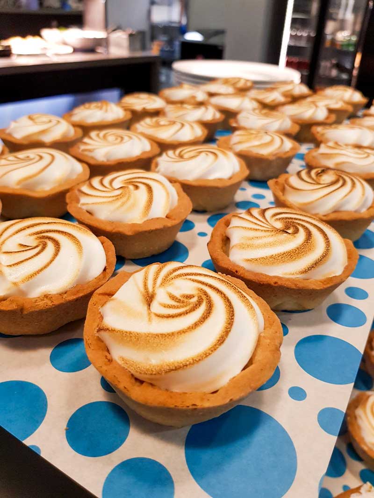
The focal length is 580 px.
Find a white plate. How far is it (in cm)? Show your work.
Position in the image: (234, 70)
Edges: (171, 66), (300, 75)
Size in the image = sqrt((300 - 171)^2 + (75 - 66)^2) = 129 px
Actual size: about 26.5 cm
Distance = focal length * actual size / size in the image = 580 * 26.5 / 129 = 119.1 cm
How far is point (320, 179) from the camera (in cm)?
59.7
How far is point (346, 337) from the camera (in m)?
0.46
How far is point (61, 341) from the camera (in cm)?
43.9
